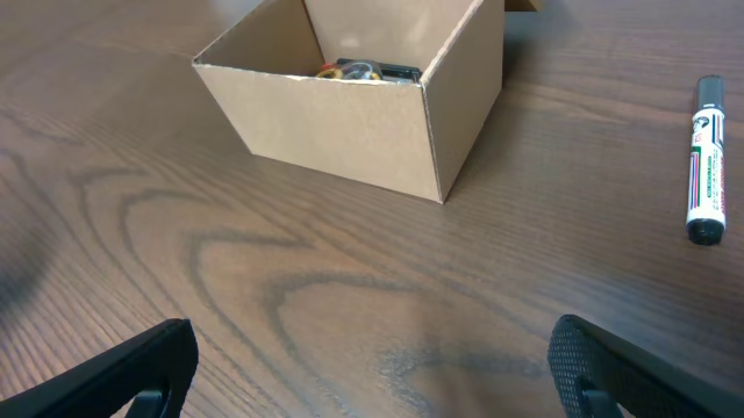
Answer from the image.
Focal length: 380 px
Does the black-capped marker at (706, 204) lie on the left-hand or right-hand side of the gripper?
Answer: Should be right.
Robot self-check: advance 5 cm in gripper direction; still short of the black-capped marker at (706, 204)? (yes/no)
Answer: Yes
